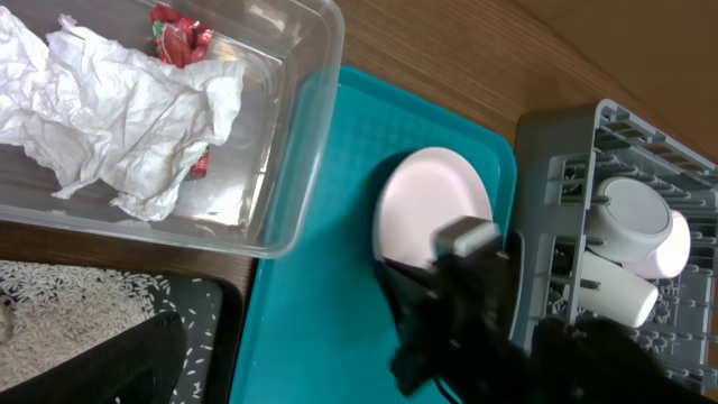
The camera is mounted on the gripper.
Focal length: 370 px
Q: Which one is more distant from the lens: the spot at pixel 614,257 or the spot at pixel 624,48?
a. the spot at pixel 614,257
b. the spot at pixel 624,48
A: b. the spot at pixel 624,48
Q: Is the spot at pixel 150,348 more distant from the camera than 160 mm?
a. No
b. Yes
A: a. No
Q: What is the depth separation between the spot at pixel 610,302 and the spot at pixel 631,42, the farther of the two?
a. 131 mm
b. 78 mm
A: b. 78 mm
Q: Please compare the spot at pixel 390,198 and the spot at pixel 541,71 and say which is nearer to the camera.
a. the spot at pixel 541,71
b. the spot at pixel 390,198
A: b. the spot at pixel 390,198
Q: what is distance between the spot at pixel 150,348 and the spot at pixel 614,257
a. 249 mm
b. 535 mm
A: b. 535 mm
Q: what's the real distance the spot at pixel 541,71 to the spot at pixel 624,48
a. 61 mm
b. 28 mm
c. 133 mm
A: c. 133 mm
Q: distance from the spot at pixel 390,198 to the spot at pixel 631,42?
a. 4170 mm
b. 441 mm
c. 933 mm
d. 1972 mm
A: b. 441 mm
